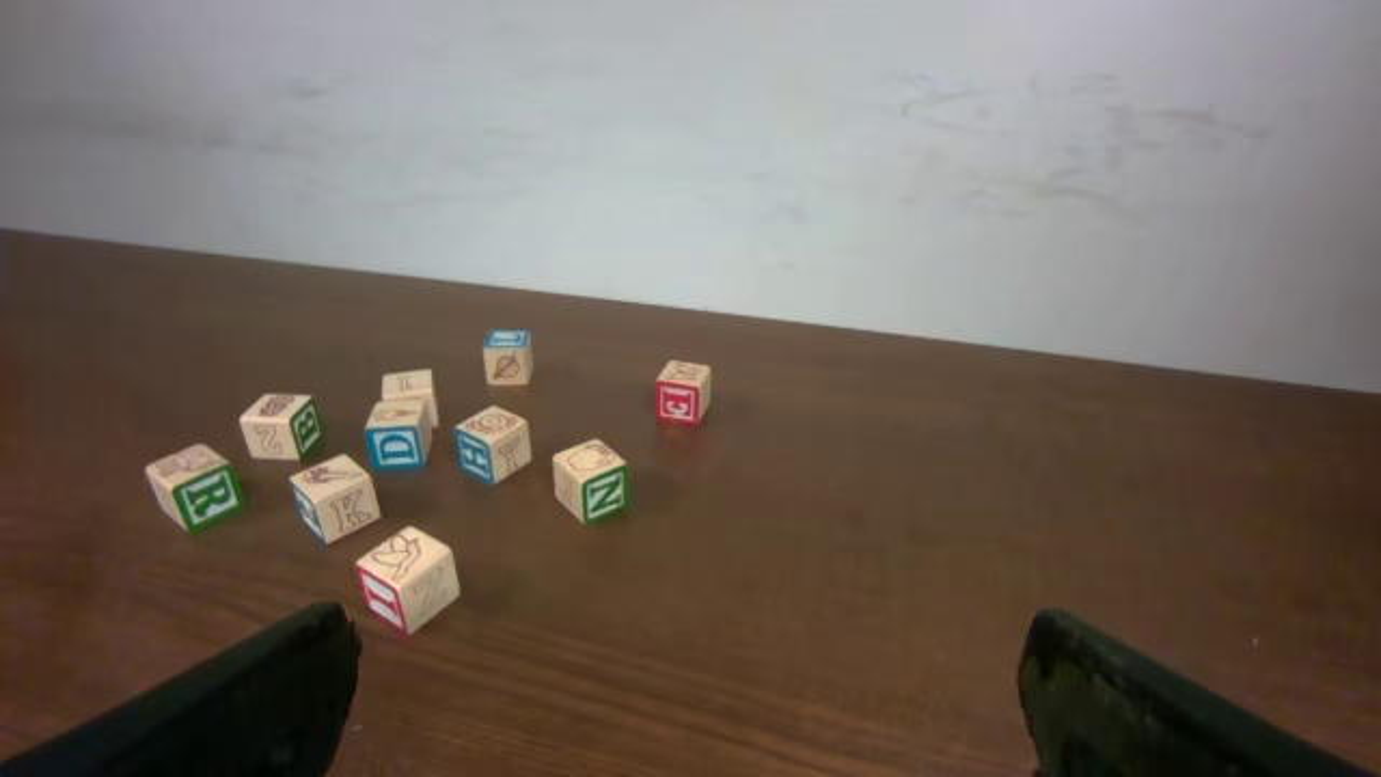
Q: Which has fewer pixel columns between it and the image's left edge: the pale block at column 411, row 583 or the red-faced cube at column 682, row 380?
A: The pale block
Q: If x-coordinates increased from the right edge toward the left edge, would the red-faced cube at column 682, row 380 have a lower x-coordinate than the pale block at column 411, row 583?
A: Yes
